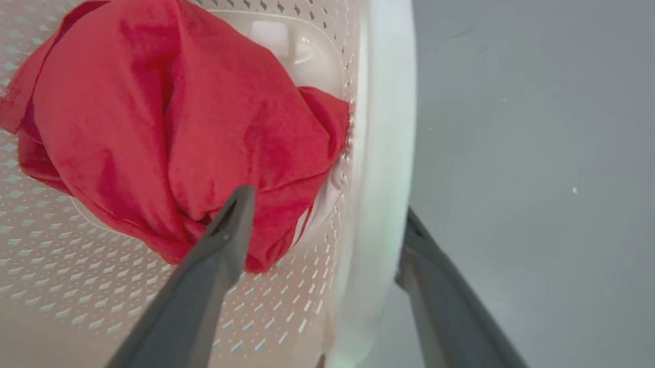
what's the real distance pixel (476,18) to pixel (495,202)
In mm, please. About 135 millimeters
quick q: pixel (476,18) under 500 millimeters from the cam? Yep
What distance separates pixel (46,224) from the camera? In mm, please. About 248 millimeters
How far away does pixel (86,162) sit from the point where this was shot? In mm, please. About 209 millimeters
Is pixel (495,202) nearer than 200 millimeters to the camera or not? Nope
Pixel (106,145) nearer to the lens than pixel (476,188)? Yep
